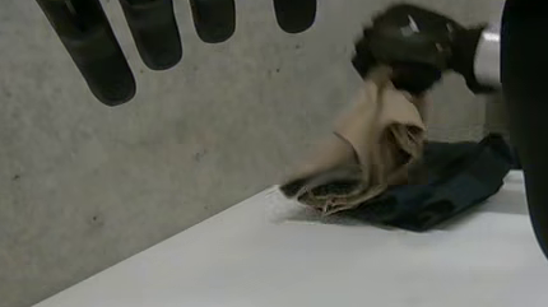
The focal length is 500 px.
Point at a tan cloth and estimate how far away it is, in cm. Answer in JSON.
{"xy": [372, 148], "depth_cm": 61.3}
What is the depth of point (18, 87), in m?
0.640
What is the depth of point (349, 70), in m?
1.127
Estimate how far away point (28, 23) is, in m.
0.644
